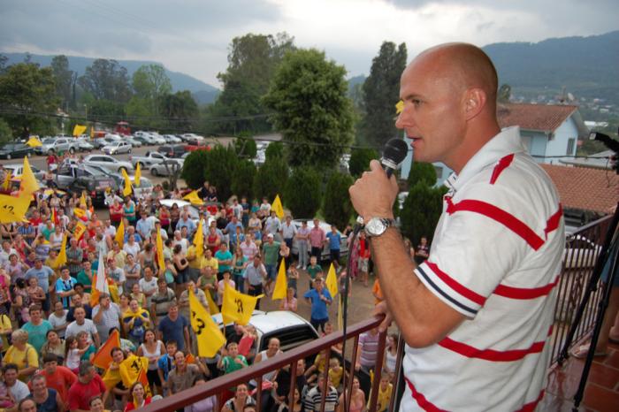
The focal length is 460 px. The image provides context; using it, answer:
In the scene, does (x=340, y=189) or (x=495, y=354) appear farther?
(x=340, y=189)

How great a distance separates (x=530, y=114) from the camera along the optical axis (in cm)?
2992

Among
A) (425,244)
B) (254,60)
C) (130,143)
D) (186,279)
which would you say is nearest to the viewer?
(186,279)

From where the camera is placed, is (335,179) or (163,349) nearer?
(163,349)

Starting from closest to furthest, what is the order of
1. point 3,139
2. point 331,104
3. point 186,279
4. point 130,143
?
point 186,279 < point 331,104 < point 3,139 < point 130,143

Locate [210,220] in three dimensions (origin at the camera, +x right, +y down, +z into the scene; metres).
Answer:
(-2.95, 0.44, 13.71)

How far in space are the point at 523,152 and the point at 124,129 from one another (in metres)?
64.4

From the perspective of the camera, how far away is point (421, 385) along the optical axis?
1.39m

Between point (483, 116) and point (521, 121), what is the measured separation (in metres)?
30.8

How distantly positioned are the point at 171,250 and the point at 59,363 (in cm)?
438

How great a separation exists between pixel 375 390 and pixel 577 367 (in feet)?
7.13

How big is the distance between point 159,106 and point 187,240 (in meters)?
60.9

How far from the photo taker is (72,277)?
384 inches

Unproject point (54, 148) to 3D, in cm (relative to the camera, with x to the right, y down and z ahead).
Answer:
(-2142, -486, 3853)

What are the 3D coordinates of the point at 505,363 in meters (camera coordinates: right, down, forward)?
(0.55, 0.44, 1.29)

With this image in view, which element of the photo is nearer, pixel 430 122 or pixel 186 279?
pixel 430 122

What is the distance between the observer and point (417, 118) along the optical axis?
147 centimetres

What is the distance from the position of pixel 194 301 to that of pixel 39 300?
13.0 ft

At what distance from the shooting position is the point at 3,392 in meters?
5.54

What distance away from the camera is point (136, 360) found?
6.32m

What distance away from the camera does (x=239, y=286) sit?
11.2m

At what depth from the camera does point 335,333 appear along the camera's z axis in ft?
6.61

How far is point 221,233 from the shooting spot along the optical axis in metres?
12.6
